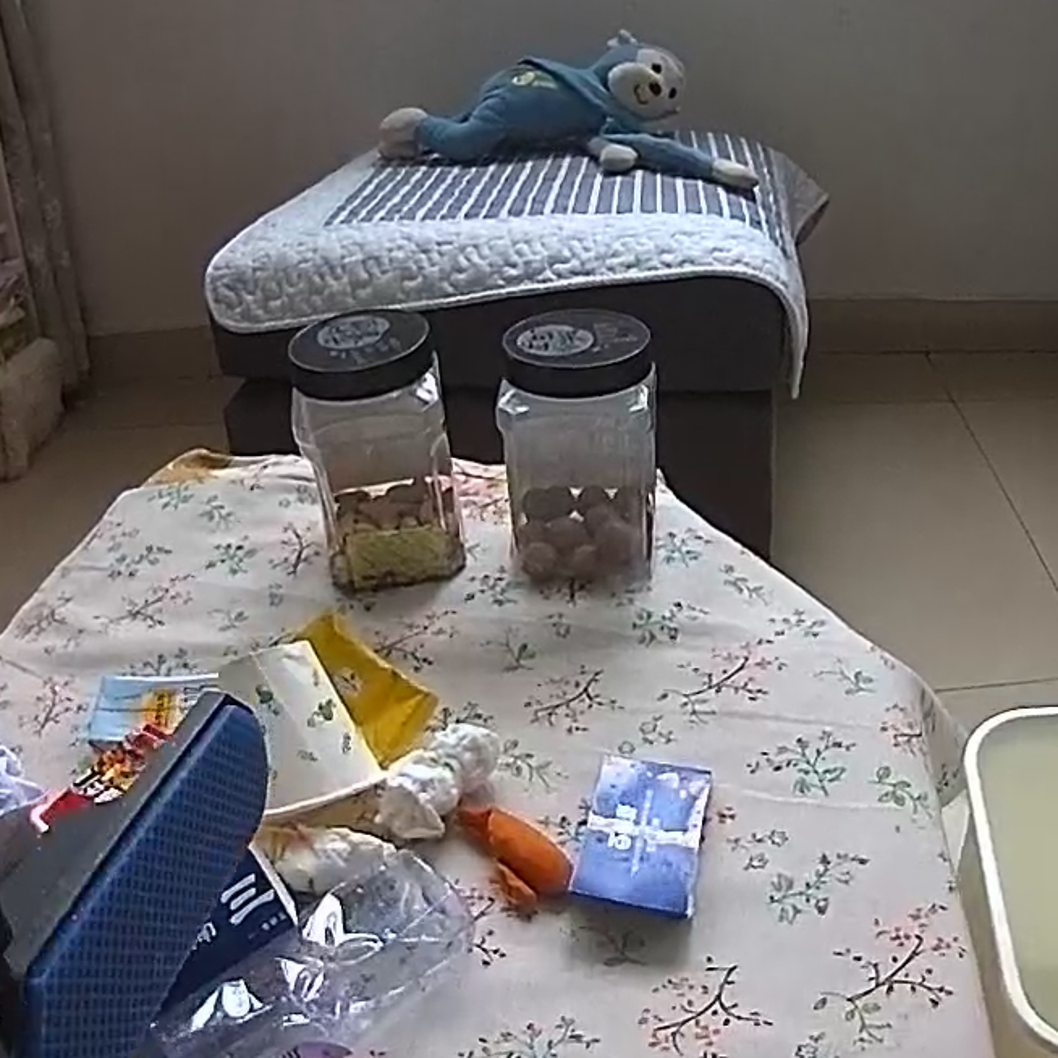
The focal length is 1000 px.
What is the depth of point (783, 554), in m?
1.11
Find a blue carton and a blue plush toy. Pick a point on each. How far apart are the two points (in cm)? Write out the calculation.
Blue carton: pixel (644, 812), depth ~ 45.4 cm
Blue plush toy: pixel (545, 104), depth ~ 112.0 cm
Gap in the image plane ~ 57.9 cm
Depth gap = 112.0 - 45.4 = 66.6 cm
Distance = sqrt(gap in the image plane**2 + depth gap**2) = sqrt(57.9**2 + 66.6**2) = 88.2 cm
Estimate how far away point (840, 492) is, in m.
1.22
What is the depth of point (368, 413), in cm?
57.9
